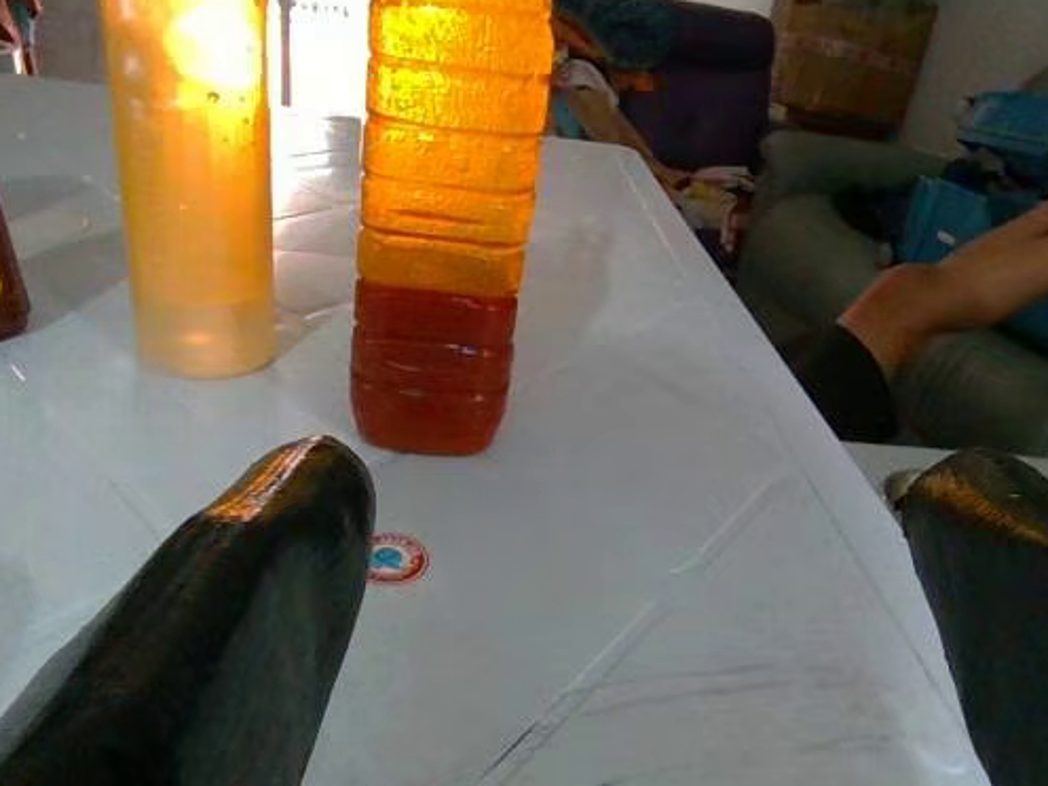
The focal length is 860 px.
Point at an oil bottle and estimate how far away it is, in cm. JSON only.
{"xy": [446, 195], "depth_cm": 25.6}
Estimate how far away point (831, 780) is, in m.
0.194
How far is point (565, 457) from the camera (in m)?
0.306
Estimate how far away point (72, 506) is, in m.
0.239
